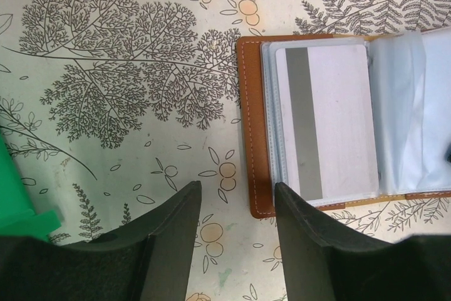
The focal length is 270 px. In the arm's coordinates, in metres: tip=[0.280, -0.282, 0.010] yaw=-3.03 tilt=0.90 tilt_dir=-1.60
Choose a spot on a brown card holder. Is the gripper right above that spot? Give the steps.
Brown card holder: at (249, 43)
Spot straight below the gripper: (236, 186)
Gap right in the image ≈ 0.007 m
Gap up in the image ≈ 0.082 m
Image right, in the arm's axes = (cos(yaw), sin(yaw)) = (cos(-3.03), sin(-3.03)) = (-0.994, -0.111)
Image up, in the arm's axes = (-sin(yaw), cos(yaw)) = (0.111, -0.994)
Move = gap right × image right + gap up × image up = 0.007 × (-0.994, -0.111) + 0.082 × (0.111, -0.994) = (0.002, -0.082) m
New position = tip + move = (0.280, -0.282) + (0.002, -0.082) = (0.282, -0.364) m
Length of the move = √(0.002² + (-0.082)²) = 0.082 m
Lined up (within 0.02 m)? 0.082 ≥ 0.02, so no
